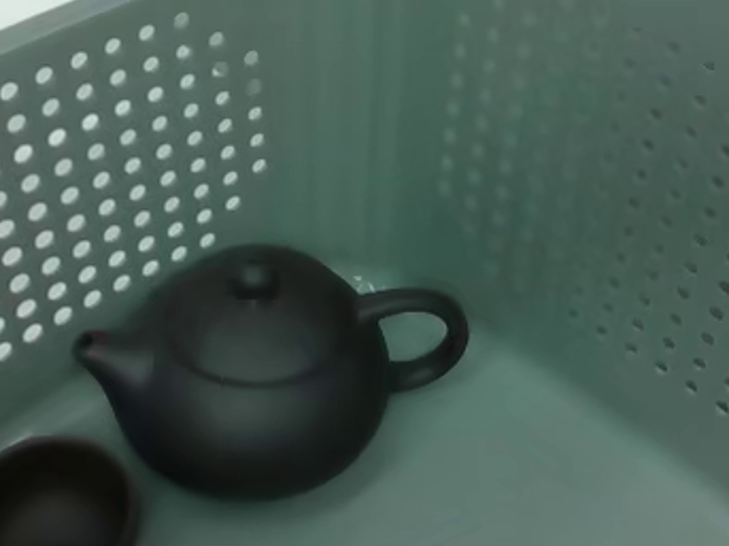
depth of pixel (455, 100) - 38.1 cm
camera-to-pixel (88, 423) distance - 39.9 cm
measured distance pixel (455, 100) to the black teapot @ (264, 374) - 9.9 cm
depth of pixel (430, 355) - 41.8 cm
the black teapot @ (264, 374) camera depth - 36.8 cm
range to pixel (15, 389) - 38.6 cm
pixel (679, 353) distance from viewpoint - 37.4 cm
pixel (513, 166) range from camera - 38.0 cm
